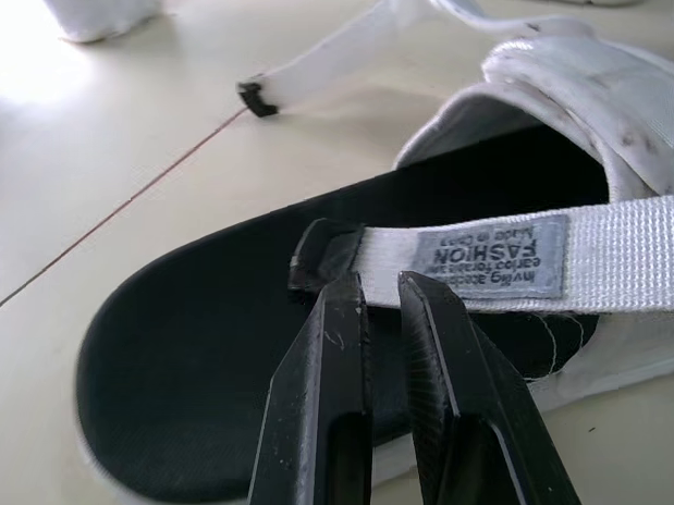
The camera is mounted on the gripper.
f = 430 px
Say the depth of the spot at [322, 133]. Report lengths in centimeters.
22.5 cm
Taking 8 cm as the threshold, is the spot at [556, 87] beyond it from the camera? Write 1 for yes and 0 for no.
1
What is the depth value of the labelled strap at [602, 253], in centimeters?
8.9 cm
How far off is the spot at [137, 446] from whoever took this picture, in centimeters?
9.7 cm
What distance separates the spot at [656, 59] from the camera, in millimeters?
120 mm
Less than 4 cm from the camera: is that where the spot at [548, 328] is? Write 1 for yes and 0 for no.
0
